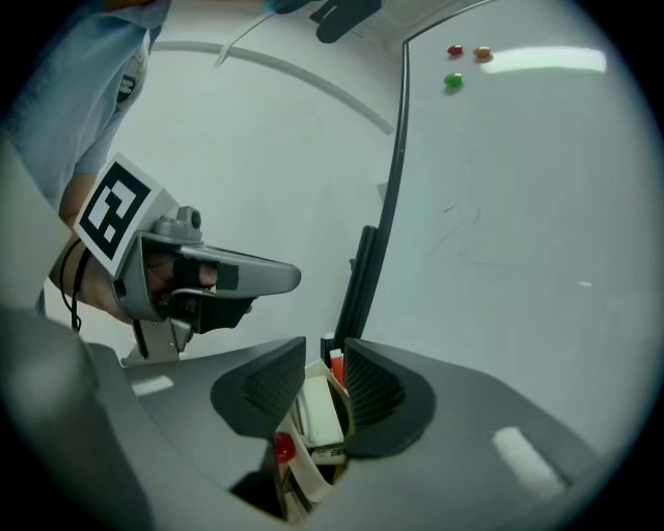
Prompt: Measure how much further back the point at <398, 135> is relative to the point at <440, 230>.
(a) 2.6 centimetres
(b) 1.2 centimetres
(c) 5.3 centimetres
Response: (c) 5.3 centimetres

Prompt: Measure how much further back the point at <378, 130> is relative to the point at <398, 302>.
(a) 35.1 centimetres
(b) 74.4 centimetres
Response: (b) 74.4 centimetres

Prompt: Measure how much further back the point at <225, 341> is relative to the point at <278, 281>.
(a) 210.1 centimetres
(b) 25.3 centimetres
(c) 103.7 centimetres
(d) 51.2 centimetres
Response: (d) 51.2 centimetres

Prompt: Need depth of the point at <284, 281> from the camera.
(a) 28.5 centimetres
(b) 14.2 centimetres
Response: (b) 14.2 centimetres

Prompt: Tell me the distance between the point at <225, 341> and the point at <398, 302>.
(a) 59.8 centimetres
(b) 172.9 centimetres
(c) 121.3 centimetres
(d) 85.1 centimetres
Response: (d) 85.1 centimetres

